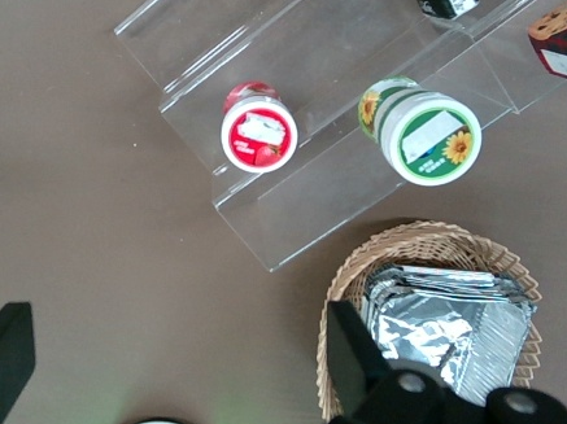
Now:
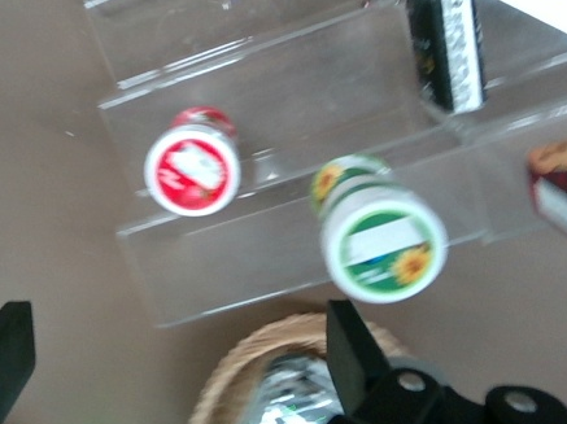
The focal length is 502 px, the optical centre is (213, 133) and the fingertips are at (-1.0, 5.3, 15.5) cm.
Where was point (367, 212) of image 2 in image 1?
[410, 117]
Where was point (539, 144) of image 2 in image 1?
[536, 17]
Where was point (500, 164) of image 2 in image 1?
[508, 45]
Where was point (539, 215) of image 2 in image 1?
[554, 76]
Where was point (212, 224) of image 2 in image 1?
[288, 174]
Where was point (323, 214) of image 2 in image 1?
[375, 134]
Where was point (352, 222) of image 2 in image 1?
[401, 129]
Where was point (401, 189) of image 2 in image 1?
[431, 93]
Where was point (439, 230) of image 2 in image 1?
[472, 116]
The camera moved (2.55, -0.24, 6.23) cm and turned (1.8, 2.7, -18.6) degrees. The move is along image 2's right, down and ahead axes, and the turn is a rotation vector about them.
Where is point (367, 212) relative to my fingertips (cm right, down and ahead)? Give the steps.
In image 1: (410, 117)
Lens distortion: small
Without the rotation = (410, 117) rotated by (-1.8, -2.7, 18.6) degrees = (376, 192)
Shift in y = 192 - 212 = -20 px
Pixels from centre = 192 - 133 = 59 px
Depth = (focal length * move down - pixels from centre * move ahead) / shift = (502 * (-0.24) - 59 * 6.23) / (-20) = (-120.48 - 367.57) / (-20) = -488.05 / (-20) = 24.4 cm
Right of the camera = (x - centre x) * depth / focal length = (367 - 213) * 24.4 / 502 = 7.5 cm
Down from the camera = (y - centre y) * depth / focal length = (212 - 133) * 24.4 / 502 = 3.8 cm
Offset = (right, down, depth) - fingertips = (7.5, 3.8, 24.4) - (-1.0, 5.3, 15.5) = (8.5, -1.5, 8.9) cm
If I closed now, would that point be between the fingertips? no
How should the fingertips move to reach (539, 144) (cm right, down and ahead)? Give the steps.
In image 1: (536, 17)
Lens distortion: small, but the point shifts too little to triangulate reliably
Depth by eye ≈ 30.5 cm
Right of the camera ≈ 20.0 cm
Down from the camera ≈ 0.7 cm
Offset = (right, down, depth) - fingertips = (20.0, 0.7, 30.5) - (-1.0, 5.3, 15.5) = (21.0, -4.6, 15.0) cm
If I closed now, would that point be between the fingertips? no
